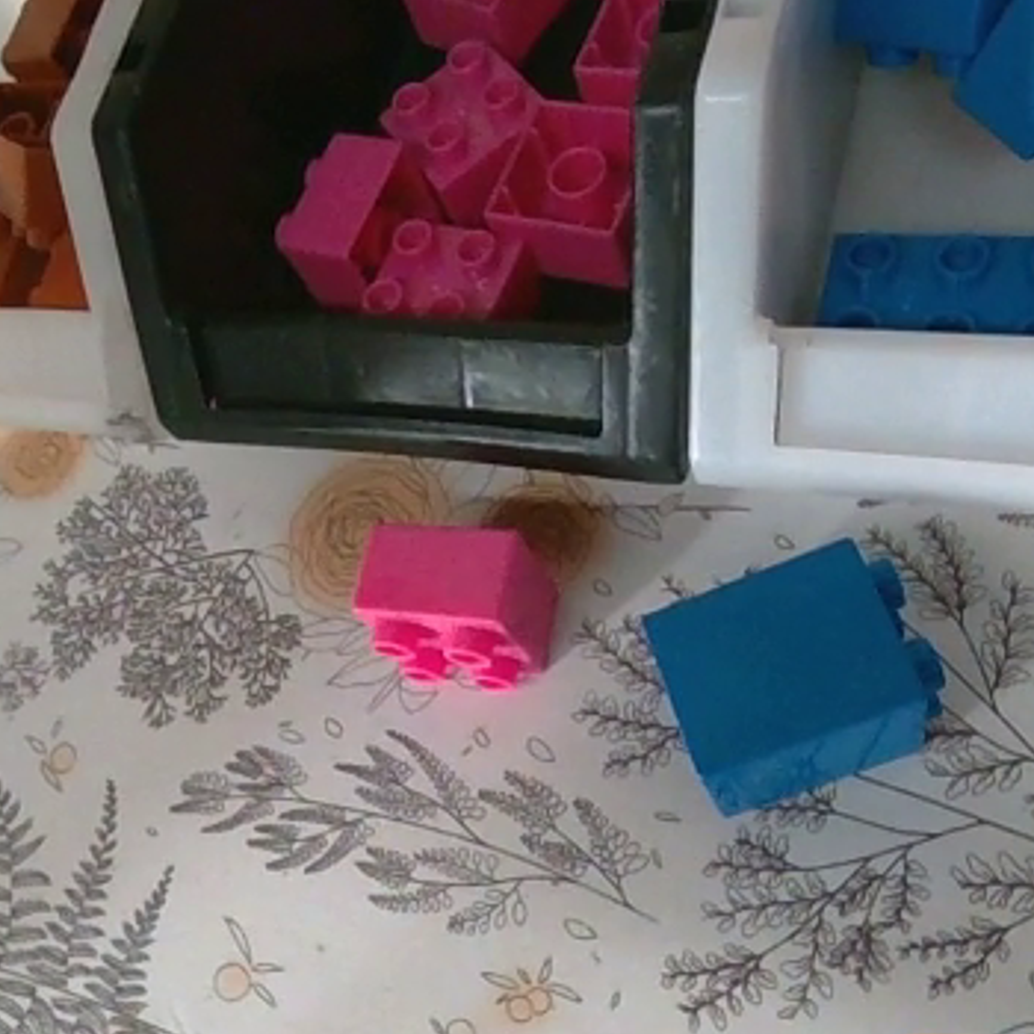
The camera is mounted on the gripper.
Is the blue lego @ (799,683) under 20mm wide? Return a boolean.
false
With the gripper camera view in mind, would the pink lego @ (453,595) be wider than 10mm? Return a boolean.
true
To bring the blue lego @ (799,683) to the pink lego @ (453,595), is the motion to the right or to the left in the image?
left
